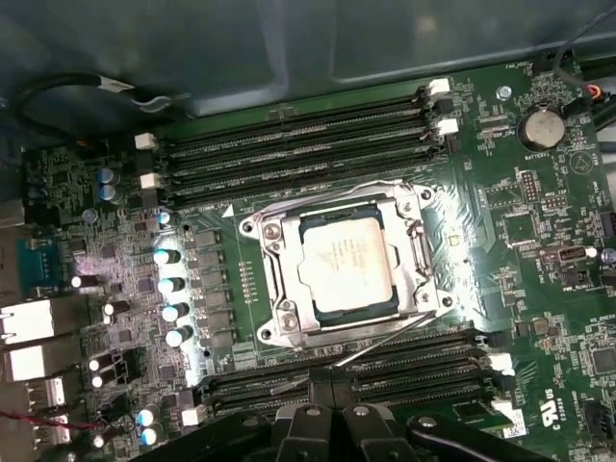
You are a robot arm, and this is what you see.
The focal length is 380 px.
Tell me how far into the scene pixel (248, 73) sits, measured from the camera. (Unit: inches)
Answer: Pixel (248, 73) sits about 6.9 in away.
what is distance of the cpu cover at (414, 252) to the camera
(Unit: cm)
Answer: It's roughly 19.1 cm from the lens.
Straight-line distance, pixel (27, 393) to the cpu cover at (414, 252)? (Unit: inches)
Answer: Approximately 7.8 in.
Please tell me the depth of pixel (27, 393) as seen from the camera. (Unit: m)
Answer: I'd estimate 0.180 m.
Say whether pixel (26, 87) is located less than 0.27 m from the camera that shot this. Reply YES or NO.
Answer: YES
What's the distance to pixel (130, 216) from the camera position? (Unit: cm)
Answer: Maybe 20.0 cm.
